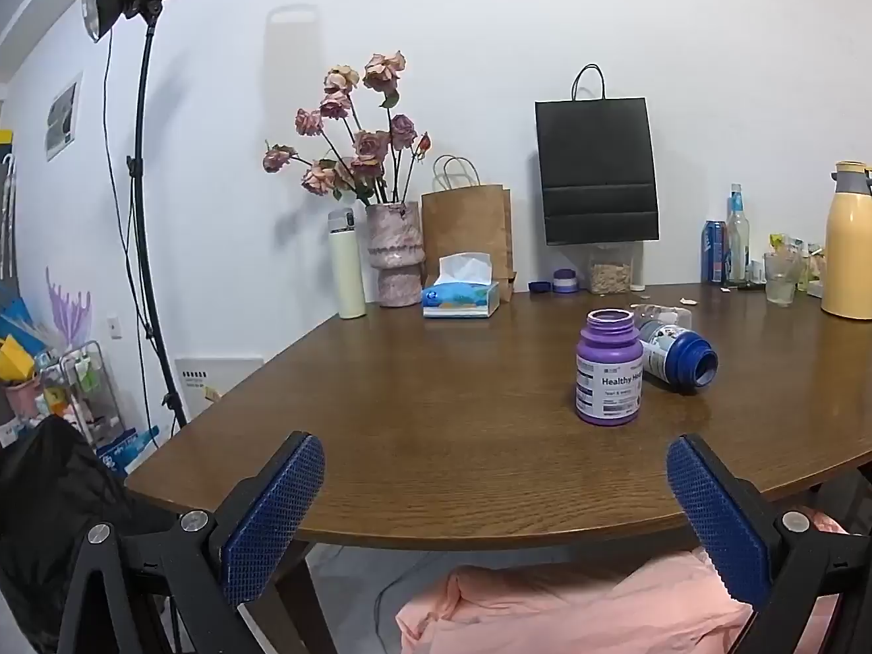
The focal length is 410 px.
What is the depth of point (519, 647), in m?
0.214
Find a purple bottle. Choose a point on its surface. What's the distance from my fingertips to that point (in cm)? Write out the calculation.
Where the fingertips would meet: at (494, 423), depth ~ 13.1 cm
Purple bottle: at (608, 347), depth ~ 35.1 cm
Ahead = object depth - fingertip depth = 35.1 - 13.1 = 22.0 cm
Right of the fingertips ~ 10.1 cm
Down from the fingertips ~ -0.8 cm
Distance = sqrt(ahead**2 + right**2 + down**2) = sqrt(22.0**2 + 10.1**2 + (-0.8)**2) = 24.2 cm
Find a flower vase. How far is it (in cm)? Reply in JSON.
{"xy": [396, 240], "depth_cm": 88.2}
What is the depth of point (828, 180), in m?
0.896
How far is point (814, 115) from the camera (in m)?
0.844
